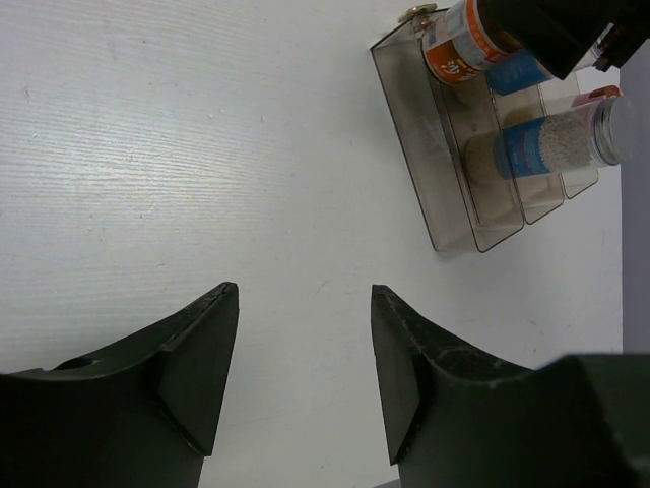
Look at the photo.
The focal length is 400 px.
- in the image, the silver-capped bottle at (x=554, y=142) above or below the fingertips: above
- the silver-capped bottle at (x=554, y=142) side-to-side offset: right 8.8 inches
